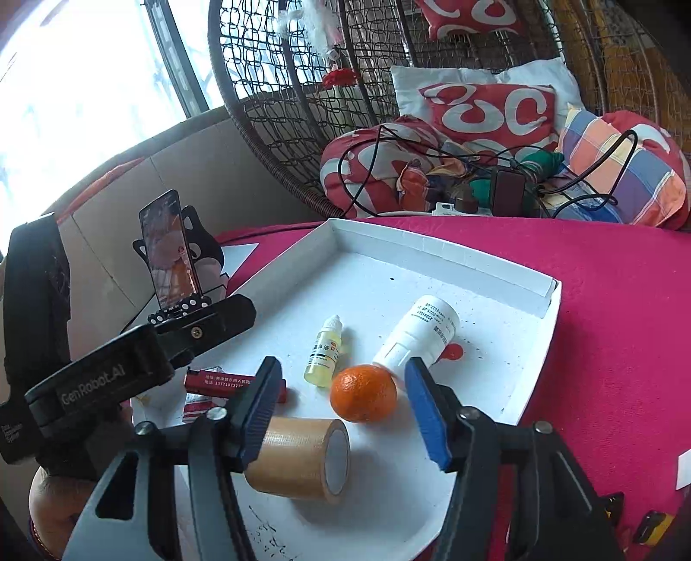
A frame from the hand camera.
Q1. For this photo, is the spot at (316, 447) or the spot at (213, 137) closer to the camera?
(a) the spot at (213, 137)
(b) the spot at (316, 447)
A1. b

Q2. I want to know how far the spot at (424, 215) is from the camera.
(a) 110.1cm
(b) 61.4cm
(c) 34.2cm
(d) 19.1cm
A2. c

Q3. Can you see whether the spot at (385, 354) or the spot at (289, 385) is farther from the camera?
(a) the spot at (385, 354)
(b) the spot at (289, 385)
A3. b

